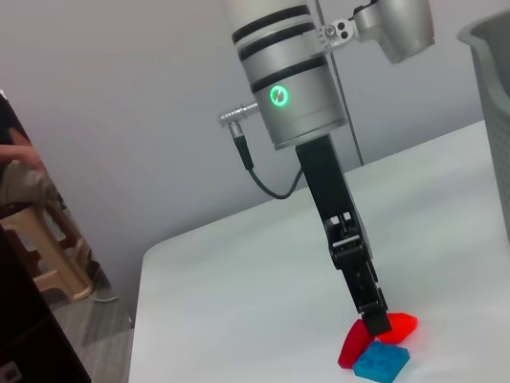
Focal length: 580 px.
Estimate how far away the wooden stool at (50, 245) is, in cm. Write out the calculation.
Real span ≈ 37.2 cm
Edge pixels: (25, 203), (82, 298)
Span in pixels = √((82 - 25)² + (298 - 203)²) = 111 px
Distance = focal length · real span / span in pixels = 580 · 37.2 / 111 = 194.4 cm
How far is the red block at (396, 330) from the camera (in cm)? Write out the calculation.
Real span ≈ 2.5 cm
Edge pixels: (391, 343), (405, 314)
Span in pixels = √((405 - 391)² + (343 - 314)²) = 32 px
Distance = focal length · real span / span in pixels = 580 · 2.5 / 32 = 45.3 cm
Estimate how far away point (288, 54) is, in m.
0.349
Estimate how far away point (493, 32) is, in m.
0.470
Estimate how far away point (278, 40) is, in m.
0.346
